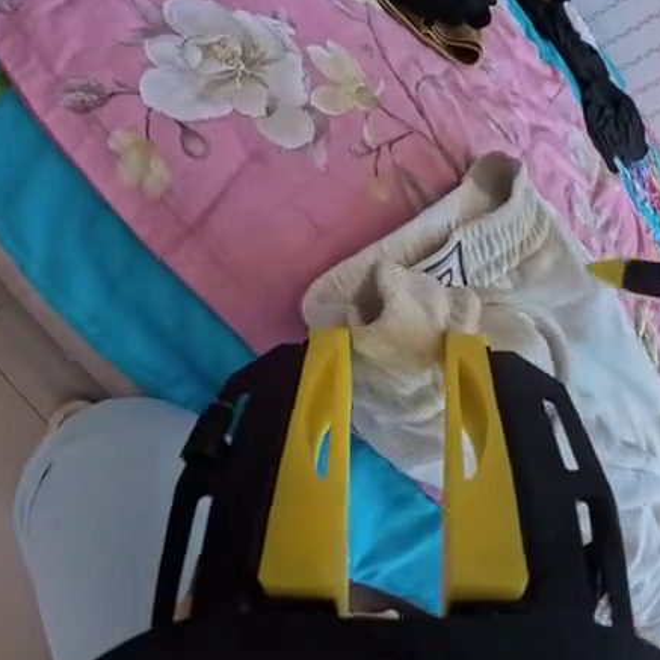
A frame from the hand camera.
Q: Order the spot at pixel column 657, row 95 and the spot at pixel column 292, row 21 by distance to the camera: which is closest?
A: The spot at pixel column 292, row 21.
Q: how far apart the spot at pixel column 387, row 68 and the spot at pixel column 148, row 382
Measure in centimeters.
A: Approximately 33.3 cm.
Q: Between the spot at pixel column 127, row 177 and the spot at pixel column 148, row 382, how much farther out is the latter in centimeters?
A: Approximately 4.7 cm.
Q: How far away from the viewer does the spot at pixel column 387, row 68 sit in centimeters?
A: Approximately 34.9 cm.
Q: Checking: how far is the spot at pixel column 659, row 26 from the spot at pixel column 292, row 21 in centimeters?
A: Approximately 206.5 cm.
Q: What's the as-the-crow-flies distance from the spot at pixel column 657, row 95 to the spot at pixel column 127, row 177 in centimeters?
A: Approximately 229.3 cm.
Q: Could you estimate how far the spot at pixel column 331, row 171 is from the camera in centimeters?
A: Approximately 28.8 cm.
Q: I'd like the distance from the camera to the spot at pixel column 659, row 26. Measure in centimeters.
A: Approximately 122.2 cm.
